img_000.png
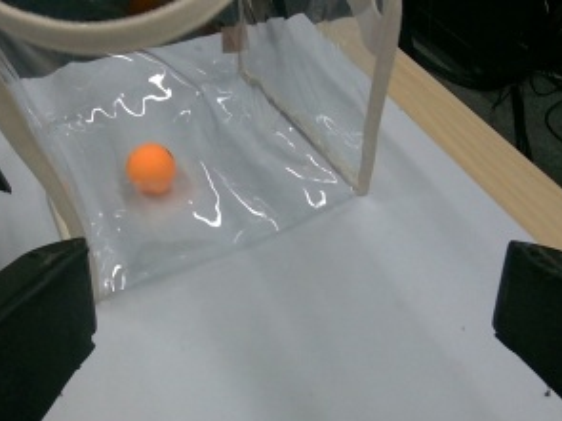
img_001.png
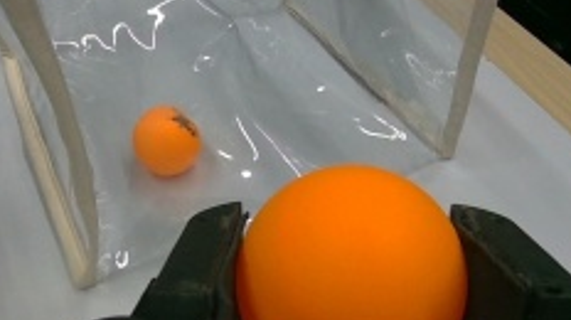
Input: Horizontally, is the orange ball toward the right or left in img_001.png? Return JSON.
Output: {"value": "left"}
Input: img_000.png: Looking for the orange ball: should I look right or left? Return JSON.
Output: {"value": "left"}
